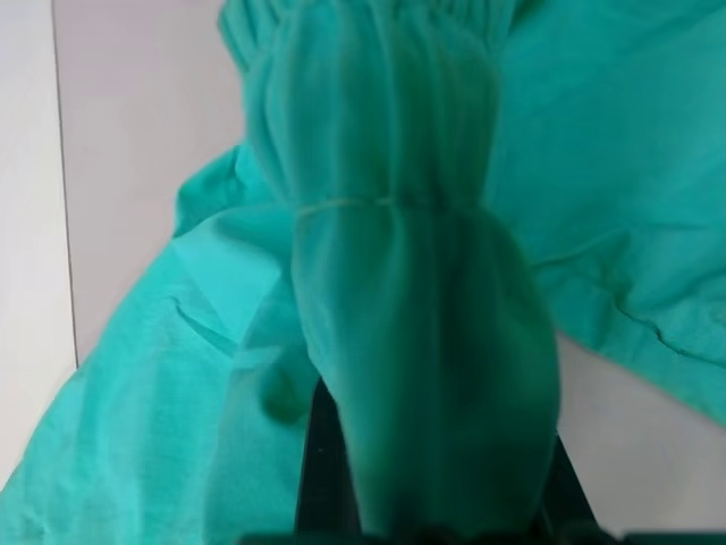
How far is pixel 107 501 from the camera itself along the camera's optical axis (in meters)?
0.170

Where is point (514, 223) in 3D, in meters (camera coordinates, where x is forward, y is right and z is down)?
(0.146, 0.051, -0.016)

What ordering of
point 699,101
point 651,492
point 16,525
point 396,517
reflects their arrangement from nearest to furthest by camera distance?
point 396,517 < point 699,101 < point 651,492 < point 16,525

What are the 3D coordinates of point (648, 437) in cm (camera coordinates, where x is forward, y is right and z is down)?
(16.7, 11.2, 6.4)

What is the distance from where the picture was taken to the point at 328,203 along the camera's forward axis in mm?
66

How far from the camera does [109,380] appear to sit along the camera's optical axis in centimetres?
17.8

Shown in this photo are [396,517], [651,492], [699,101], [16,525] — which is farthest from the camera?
[16,525]

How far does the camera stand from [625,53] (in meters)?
0.141

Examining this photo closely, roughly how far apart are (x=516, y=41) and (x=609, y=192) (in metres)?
0.058

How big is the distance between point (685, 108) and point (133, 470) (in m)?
0.226

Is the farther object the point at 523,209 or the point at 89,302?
the point at 89,302

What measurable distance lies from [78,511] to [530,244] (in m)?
0.202

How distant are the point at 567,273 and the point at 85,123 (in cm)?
26.9

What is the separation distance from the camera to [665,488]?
165mm

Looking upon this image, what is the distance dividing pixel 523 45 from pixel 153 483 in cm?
20.1

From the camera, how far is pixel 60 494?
0.591 feet

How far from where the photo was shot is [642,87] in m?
0.139

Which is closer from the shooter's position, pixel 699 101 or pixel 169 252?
pixel 699 101

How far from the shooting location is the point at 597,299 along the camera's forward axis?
135 mm

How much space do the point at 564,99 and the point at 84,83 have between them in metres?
0.265

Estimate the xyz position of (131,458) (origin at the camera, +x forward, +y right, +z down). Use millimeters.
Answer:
(165, -86, 70)

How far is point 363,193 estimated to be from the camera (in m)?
0.065

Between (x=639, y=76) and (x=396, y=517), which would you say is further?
(x=639, y=76)
